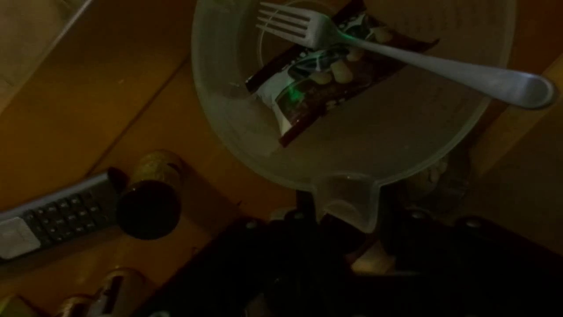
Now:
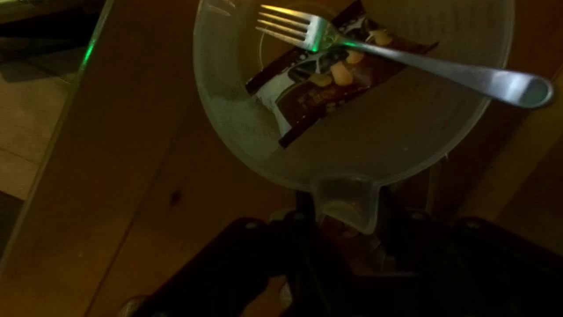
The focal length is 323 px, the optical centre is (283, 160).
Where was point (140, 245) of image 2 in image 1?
[183, 97]
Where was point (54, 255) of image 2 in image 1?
[93, 79]
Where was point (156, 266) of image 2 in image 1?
[191, 126]
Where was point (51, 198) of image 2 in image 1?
[113, 12]
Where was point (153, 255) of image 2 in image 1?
[192, 113]
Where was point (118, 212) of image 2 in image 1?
[174, 51]
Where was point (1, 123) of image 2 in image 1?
out of view
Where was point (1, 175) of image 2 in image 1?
out of view
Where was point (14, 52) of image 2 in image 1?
out of view
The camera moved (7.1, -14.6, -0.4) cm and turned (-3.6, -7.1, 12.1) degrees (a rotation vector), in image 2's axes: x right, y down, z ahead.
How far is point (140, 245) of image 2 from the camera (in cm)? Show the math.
In image 1: (183, 97)
Lens distortion: small
With the camera's turn undone = (183, 97) rotated by (3.6, 7.1, -12.1) degrees = (212, 96)
Shift in y = 96 - 245 = -149 px
Pixels from centre = 96 - 160 = -64 px
Depth = (focal length * move down - pixels from centre * move ahead) / shift = (323 * (-14.6) - (-64) * (-0.4)) / (-149) = (-4715.8 - 25.6) / (-149) = -4741.4 / (-149) = 31.8 cm
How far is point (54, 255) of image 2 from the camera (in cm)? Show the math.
In image 1: (93, 79)
Lens distortion: small
With the camera's turn undone = (93, 79) rotated by (3.6, 7.1, -12.1) degrees = (127, 99)
Shift in y = 99 - 255 = -156 px
Pixels from centre = 99 - 160 = -61 px
Depth = (focal length * move down - pixels from centre * move ahead) / shift = (323 * (-14.6) - (-61) * (-0.4)) / (-156) = (-4715.8 - 24.4) / (-156) = -4740.2 / (-156) = 30.4 cm
